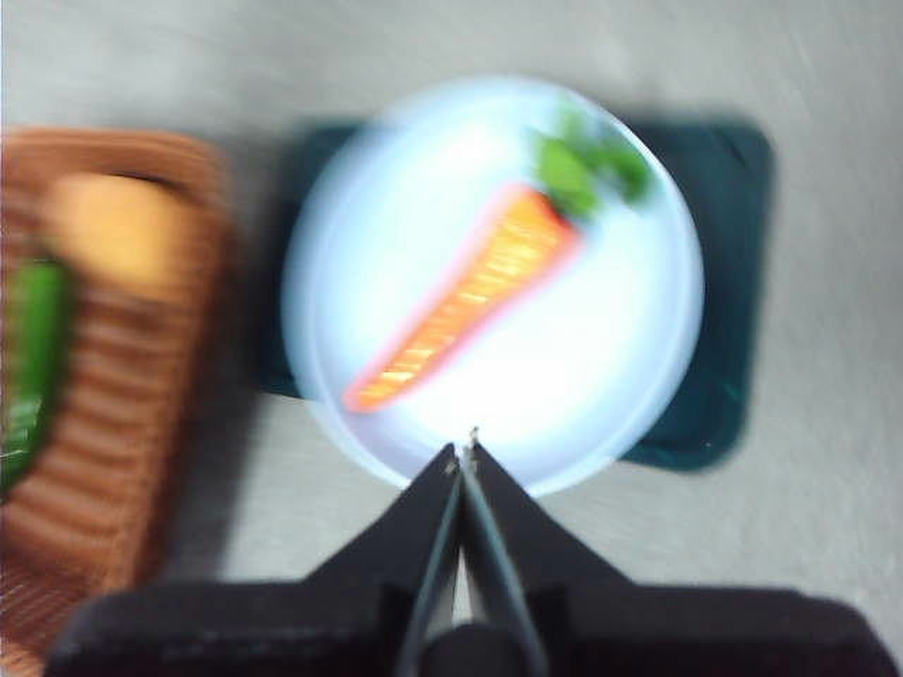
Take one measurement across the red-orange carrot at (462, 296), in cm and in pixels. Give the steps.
Actual size: about 13.8 cm
Opposite edges: (350, 409), (552, 208)
Apparent size = sqrt((552 - 350)^2 + (409 - 208)^2) = 285 px
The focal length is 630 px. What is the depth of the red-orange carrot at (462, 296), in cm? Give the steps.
Depth = focal length * actual size / apparent size = 630 * 13.8 / 285 = 30.5 cm
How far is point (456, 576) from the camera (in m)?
0.116
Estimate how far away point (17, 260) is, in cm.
40.7
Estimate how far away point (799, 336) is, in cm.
27.3
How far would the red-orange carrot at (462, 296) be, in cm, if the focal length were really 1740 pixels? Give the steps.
Depth = focal length * actual size / apparent size = 1740 * 13.8 / 285 = 84.3 cm
